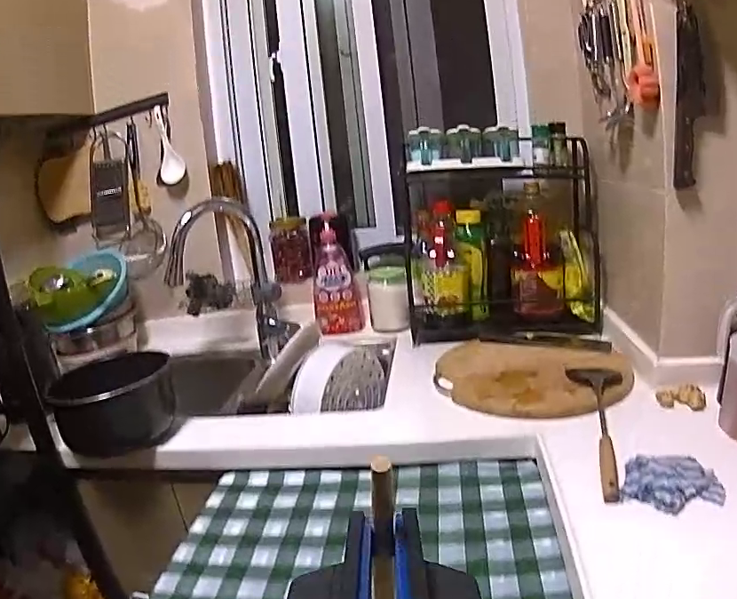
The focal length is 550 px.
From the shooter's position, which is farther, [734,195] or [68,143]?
[68,143]

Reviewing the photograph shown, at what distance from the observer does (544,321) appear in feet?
3.642

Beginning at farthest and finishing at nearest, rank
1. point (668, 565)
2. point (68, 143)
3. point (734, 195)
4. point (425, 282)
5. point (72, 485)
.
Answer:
1. point (68, 143)
2. point (425, 282)
3. point (72, 485)
4. point (734, 195)
5. point (668, 565)

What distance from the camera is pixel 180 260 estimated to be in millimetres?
1045

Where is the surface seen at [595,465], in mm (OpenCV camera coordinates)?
(293, 205, 635)

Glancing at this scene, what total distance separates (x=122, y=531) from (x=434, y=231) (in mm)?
859

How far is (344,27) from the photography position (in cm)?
127.0

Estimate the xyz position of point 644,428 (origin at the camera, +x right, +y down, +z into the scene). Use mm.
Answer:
(401, 175, 704)

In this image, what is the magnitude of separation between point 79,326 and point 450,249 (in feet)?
2.823

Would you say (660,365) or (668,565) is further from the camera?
(660,365)

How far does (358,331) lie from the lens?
1280 millimetres

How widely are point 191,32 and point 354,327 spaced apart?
862 mm

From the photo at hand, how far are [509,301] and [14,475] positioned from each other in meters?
1.041

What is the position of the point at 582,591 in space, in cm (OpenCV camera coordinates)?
(20.3, 26.6, 42.8)

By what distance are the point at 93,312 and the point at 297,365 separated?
21.11 inches

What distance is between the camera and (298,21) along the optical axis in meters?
1.283

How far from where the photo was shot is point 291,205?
4.657ft

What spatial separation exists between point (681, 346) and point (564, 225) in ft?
1.363

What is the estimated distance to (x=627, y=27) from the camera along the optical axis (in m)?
0.744

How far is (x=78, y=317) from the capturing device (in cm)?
115.9

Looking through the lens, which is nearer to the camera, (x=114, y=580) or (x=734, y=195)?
(x=734, y=195)

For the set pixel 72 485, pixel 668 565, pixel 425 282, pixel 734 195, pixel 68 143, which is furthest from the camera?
pixel 68 143

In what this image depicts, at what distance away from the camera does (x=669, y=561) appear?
0.440 meters
